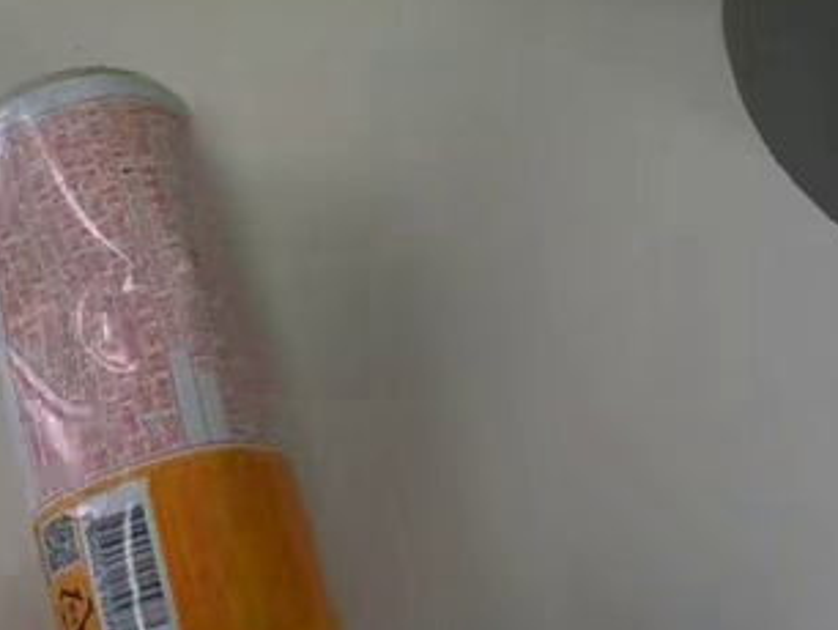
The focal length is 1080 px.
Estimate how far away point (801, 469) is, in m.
0.253
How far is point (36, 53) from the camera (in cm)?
27.7
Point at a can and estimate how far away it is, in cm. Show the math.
Position in the image: (149, 414)
Edge pixels: (21, 434), (267, 369)
Size in the image = √((267 - 21)² + (434 - 369)²) = 254 px
Physical size ≈ 4.9 cm
Depth = focal length · physical size / size in the image = 1080 · 4.9 / 254 = 20.8 cm
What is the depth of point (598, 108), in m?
0.281
